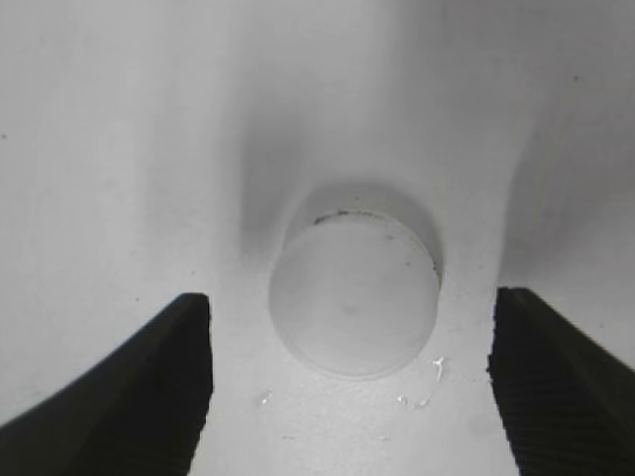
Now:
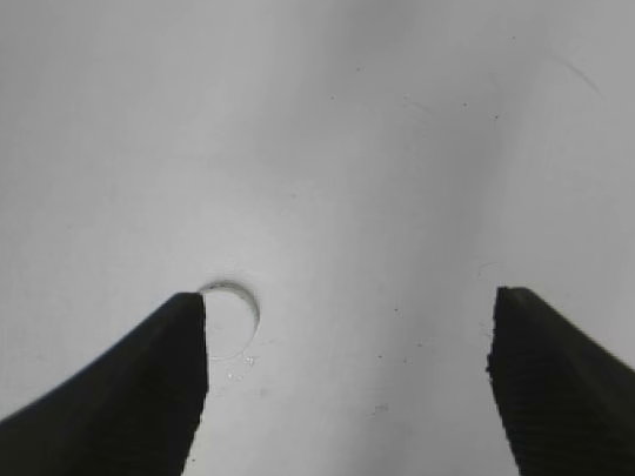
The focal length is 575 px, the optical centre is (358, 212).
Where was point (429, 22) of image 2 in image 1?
out of view
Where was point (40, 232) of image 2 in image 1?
out of view
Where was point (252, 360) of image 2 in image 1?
[417, 374]
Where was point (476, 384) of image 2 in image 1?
out of view
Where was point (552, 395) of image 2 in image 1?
on the gripper
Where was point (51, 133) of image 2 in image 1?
out of view
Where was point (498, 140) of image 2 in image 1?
out of view
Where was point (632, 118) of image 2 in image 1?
out of view
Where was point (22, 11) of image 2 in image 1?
out of view
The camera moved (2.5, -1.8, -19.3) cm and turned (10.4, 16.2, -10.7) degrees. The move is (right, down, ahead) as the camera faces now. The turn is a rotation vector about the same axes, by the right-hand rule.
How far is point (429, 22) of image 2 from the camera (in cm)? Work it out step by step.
Same point in image 1: out of view, so can't triangulate
Estimated depth ≈ 31.4 cm
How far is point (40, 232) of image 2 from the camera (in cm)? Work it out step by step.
Same point in image 1: out of view, so can't triangulate
Estimated depth ≈ 31.1 cm
